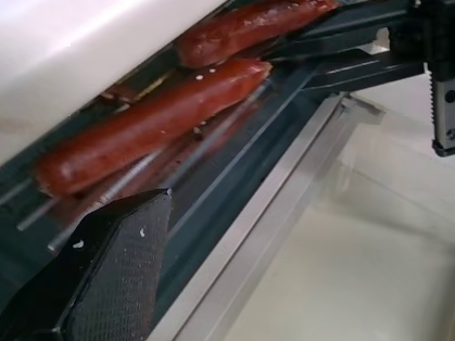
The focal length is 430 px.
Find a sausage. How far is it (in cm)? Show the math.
Pixel: (263, 21)
Edge pixels: (248, 5), (263, 41)
Span in pixels = √((263 - 248)² + (41 - 5)²) = 39 px
True span ≈ 1.8 cm
Depth = focal length · true span / span in pixels = 430 · 1.8 / 39 = 19.8 cm
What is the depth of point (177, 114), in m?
0.161
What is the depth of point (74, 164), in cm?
14.3
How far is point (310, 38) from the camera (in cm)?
18.7
